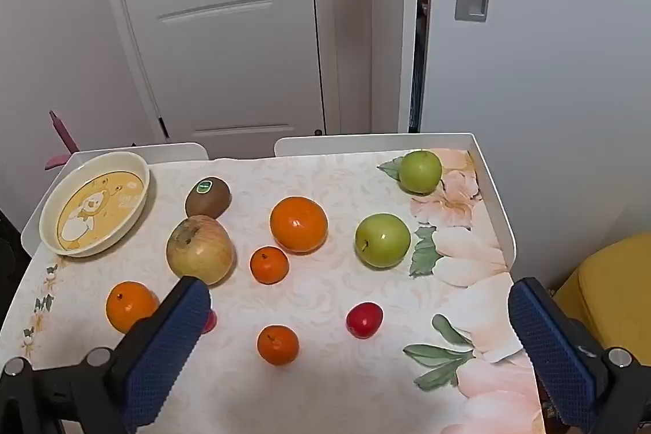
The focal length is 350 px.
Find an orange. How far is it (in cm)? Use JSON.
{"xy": [297, 220], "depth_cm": 34.5}
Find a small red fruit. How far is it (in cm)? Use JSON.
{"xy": [364, 319], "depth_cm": 28.7}
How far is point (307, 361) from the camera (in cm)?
28.0
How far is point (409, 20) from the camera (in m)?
0.42
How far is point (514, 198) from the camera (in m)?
0.67
